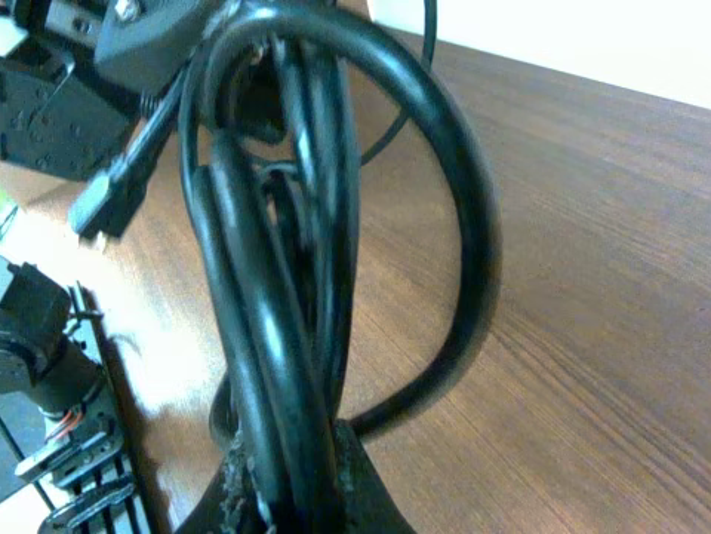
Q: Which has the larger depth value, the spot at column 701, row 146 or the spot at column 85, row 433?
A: That's the spot at column 701, row 146.
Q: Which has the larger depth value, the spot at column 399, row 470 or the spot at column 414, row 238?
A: That's the spot at column 414, row 238.
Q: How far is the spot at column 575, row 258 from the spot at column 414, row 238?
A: Just about 6.5in.
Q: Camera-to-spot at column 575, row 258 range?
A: About 19.4in.
